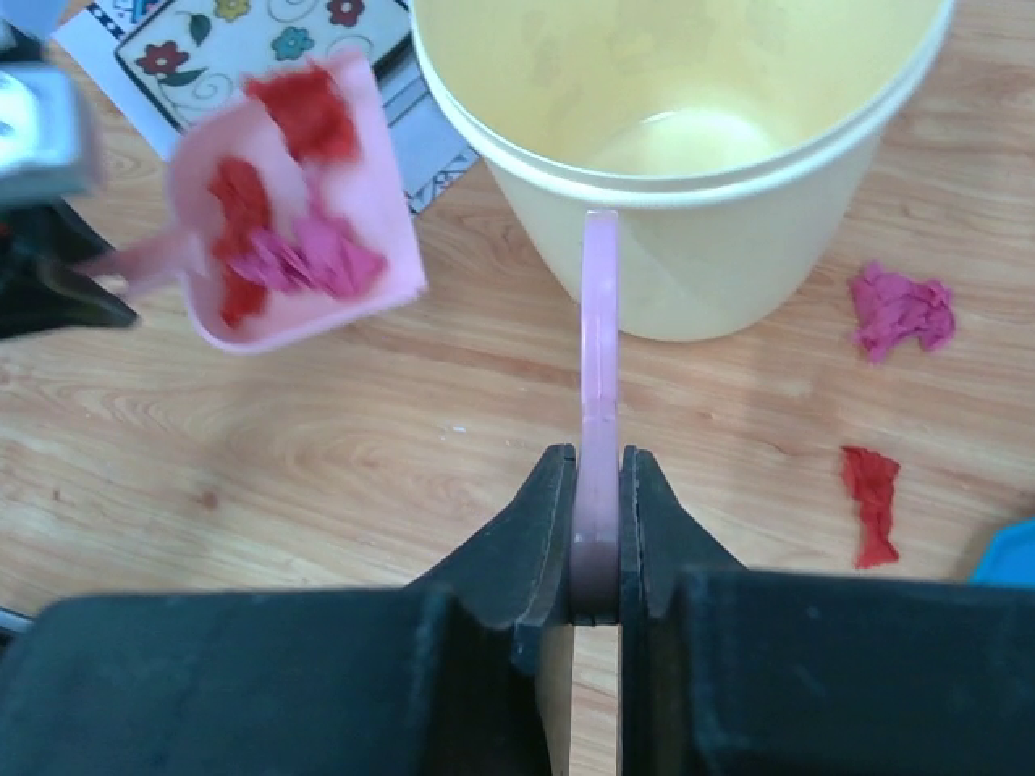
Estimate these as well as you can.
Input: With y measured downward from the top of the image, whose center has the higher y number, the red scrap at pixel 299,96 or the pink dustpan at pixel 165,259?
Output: the pink dustpan
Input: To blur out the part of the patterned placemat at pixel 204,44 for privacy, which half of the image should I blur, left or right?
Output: left
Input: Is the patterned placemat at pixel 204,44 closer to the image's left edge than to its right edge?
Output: yes
